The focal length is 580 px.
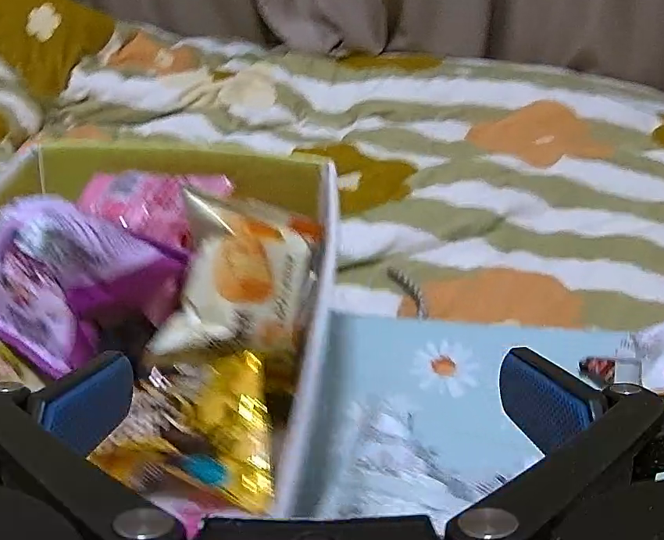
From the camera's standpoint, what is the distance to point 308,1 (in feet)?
4.246

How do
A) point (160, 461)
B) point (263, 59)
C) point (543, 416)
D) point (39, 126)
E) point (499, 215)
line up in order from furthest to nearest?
point (263, 59) > point (39, 126) > point (499, 215) > point (160, 461) > point (543, 416)

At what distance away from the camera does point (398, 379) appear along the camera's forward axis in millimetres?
421

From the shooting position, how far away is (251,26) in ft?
4.626

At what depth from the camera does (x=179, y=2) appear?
1399 millimetres

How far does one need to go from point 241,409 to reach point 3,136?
0.963 m

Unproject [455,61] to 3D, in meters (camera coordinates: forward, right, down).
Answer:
(1.276, 0.291, -0.483)

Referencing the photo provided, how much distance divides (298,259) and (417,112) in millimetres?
824

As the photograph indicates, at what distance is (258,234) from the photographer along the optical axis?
326 mm

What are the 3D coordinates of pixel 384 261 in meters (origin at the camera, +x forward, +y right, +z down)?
(0.788, 0.071, -0.011)

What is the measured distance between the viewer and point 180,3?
4.602 feet

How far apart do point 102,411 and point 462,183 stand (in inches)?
32.57

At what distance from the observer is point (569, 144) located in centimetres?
99.2

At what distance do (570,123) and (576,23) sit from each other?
0.439 metres

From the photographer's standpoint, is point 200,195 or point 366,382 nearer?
point 200,195

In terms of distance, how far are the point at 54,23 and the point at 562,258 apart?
107.3cm

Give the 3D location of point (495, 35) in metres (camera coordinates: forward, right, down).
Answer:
(1.386, 0.432, -0.604)

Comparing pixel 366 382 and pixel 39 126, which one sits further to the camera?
pixel 39 126

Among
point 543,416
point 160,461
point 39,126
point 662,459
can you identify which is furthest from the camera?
point 39,126

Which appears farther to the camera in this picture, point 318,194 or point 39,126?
point 39,126

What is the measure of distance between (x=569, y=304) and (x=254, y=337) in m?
0.549

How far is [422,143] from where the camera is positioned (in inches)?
39.63

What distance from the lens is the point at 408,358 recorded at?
43.6 centimetres
